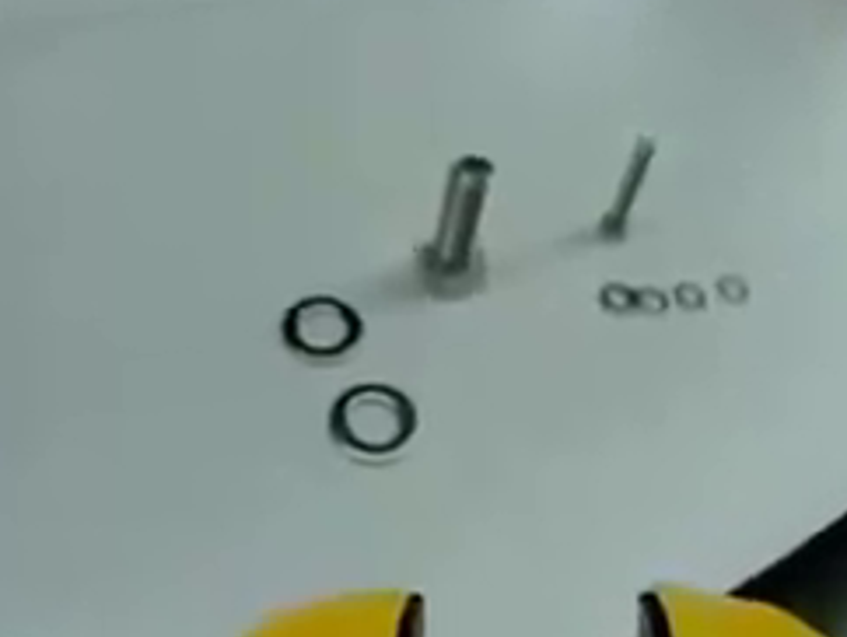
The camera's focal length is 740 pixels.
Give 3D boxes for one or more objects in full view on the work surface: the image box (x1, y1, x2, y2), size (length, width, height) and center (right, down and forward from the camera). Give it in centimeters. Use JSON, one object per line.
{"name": "large metal bolt", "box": [416, 154, 494, 298], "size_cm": [3.0, 1.8, 6.5], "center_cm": [1.4, -4.2, 33.0]}

